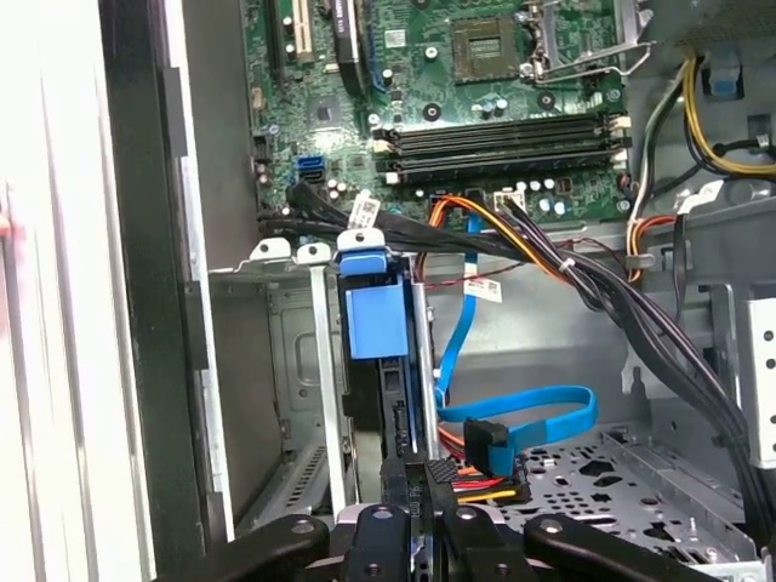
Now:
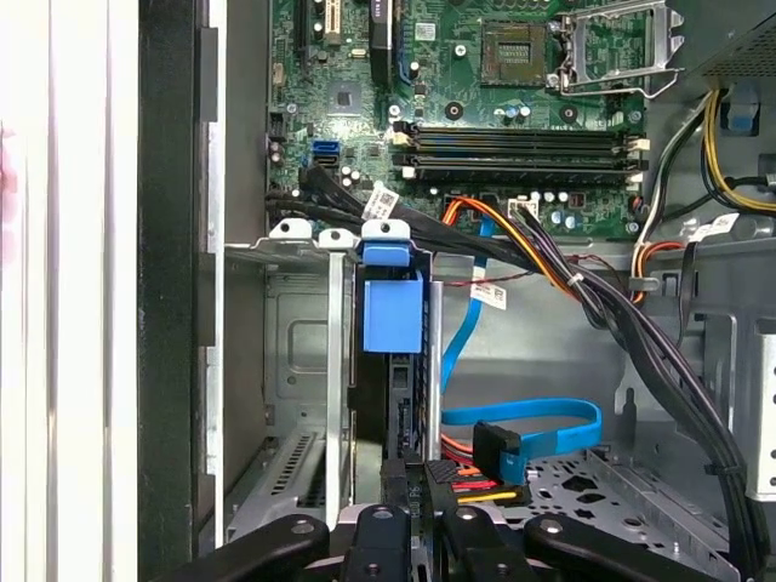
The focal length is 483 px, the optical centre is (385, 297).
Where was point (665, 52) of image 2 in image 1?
[634, 28]
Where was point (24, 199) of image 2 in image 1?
[34, 246]
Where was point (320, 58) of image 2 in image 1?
[296, 78]
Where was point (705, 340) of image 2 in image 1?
[712, 310]
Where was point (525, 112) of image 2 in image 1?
[502, 104]
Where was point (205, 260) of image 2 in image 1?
[190, 287]
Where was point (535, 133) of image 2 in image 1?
[514, 124]
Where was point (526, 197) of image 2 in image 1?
[512, 188]
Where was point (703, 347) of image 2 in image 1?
[711, 318]
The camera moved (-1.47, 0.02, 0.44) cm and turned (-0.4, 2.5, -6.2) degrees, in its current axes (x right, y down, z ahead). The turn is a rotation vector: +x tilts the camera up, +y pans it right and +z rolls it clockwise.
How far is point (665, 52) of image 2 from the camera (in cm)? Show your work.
Same point in image 1: (634, 28)
Lens distortion: small
Corrected for the turn = (634, 28) rotated by (0.4, -2.5, 6.2) degrees = (636, 57)
Shift in x = 636 − 665 = -29 px
Pixels from centre = 636 − 385 = 251 px
Depth = (focal length × move right − pixels from centre × move ahead) / shift = (483 × (-1.47) − 251 × 0.44) / (-29) = (-710.01 − 110.44) / (-29) = -820.45 / (-29) = 28.3 cm
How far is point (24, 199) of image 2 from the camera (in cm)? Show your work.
Same point in image 1: (34, 246)
Lens distortion: small
Corrected for the turn = (34, 246) rotated by (0.4, -2.5, 6.2) degrees = (8, 201)
Shift in x = 8 − 24 = -16 px
Pixels from centre = 8 − 385 = -377 px
Depth = (focal length × move right − pixels from centre × move ahead) / shift = (483 × (-1.47) − (-377) × 0.44) / (-16) = (-710.01 − (-165.88)) / (-16) = -544.13 / (-16) = 34.0 cm
